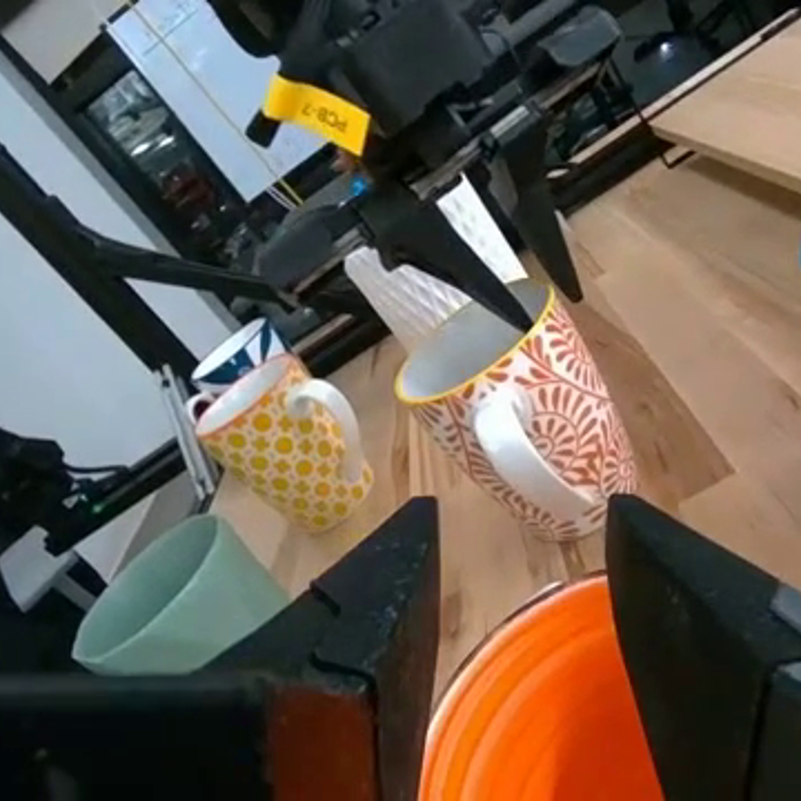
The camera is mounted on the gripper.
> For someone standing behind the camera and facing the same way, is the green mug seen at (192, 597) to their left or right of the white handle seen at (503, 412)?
left
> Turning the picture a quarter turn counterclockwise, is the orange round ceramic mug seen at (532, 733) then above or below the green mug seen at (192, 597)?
above
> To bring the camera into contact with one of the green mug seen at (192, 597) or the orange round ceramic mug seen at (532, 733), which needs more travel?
the green mug
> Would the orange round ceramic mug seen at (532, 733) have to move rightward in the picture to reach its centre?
no
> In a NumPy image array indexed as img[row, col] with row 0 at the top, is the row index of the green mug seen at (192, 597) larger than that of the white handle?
yes
